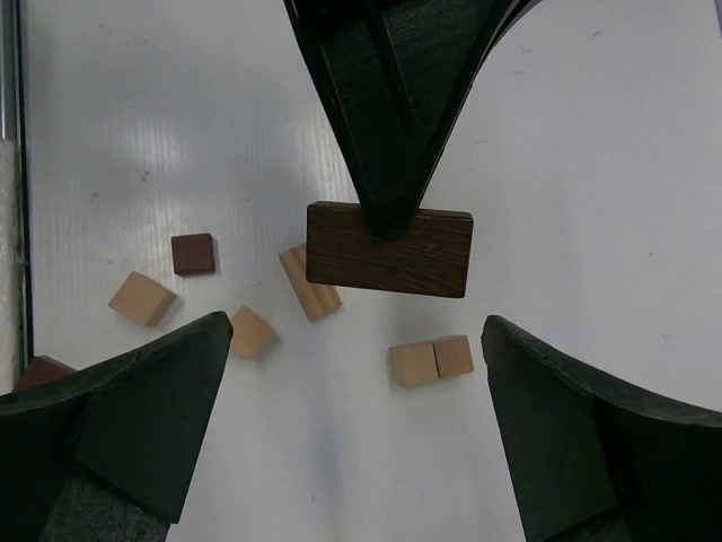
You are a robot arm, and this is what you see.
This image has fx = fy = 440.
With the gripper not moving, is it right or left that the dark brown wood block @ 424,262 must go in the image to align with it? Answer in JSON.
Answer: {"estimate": "left"}
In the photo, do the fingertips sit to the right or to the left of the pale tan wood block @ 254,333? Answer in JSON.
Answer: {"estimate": "right"}
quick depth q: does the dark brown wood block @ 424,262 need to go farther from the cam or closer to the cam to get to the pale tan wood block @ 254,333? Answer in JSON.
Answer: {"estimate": "farther"}
